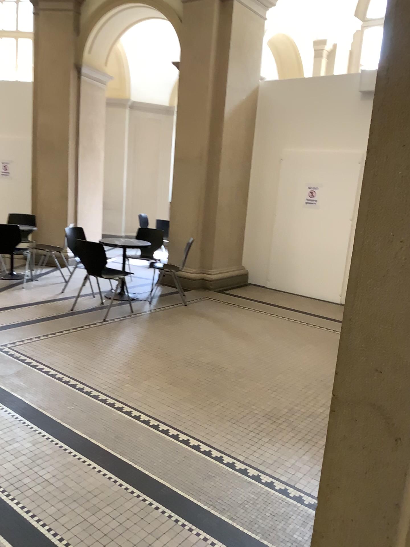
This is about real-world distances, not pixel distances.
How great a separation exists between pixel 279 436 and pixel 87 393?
1.33 meters

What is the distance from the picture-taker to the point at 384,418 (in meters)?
0.94

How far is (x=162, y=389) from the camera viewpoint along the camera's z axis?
3311mm

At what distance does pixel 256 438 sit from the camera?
2744 mm

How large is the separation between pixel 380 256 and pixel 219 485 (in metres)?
1.77

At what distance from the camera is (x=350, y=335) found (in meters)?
0.97

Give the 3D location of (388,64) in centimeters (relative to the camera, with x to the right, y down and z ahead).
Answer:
(35, -40, 87)

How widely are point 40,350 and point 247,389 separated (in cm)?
178

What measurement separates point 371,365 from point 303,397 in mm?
2539

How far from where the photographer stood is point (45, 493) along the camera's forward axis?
212 centimetres

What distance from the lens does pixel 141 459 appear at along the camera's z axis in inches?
96.1

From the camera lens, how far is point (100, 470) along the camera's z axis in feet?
7.64

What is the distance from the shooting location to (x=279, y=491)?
7.43 feet

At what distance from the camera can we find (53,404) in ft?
9.71

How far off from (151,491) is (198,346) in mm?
2106

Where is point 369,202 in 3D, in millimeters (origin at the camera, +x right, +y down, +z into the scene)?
(333, -140, 927)

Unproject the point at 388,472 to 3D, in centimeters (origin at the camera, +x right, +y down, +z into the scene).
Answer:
(38, 42, 94)

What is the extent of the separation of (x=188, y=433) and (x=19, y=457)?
0.94m
